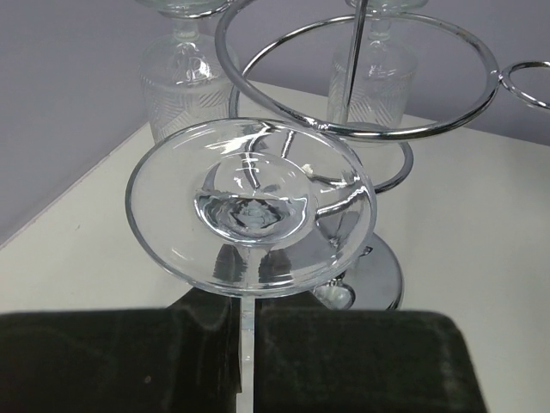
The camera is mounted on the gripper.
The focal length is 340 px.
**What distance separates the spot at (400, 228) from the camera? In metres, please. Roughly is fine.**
0.40 metres

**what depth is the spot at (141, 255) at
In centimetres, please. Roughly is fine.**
37 centimetres

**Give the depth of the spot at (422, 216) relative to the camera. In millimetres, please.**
409 millimetres

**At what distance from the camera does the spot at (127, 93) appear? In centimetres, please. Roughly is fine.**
49 centimetres

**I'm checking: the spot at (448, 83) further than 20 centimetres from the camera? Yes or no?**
yes

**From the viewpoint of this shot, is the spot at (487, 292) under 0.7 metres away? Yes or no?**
yes

